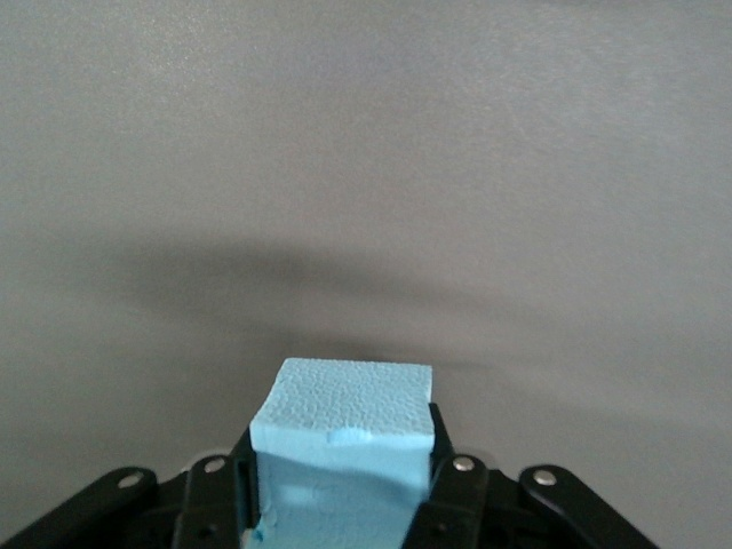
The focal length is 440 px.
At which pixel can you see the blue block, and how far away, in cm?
[341,456], 12.5 cm

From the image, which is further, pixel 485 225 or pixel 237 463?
pixel 485 225

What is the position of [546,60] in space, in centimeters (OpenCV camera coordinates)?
(7.7, -9.4, 19.0)

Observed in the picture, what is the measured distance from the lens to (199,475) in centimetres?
11.3

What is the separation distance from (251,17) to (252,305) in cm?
13.1

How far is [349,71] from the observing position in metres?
0.20

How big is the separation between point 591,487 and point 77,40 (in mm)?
332

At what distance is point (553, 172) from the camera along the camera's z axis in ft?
0.65

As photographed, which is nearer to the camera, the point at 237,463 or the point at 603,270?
the point at 237,463

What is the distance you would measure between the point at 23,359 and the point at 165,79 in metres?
0.17

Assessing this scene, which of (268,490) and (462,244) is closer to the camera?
(268,490)

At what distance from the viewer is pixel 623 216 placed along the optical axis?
201mm

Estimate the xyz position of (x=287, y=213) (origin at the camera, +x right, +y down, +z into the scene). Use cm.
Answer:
(-3.8, -3.0, 21.0)

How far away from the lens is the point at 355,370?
0.546 feet

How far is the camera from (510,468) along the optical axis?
22.9 centimetres

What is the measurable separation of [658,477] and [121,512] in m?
0.25

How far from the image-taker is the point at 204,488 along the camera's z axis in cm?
10.7

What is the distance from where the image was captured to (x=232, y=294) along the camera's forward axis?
21.9 centimetres
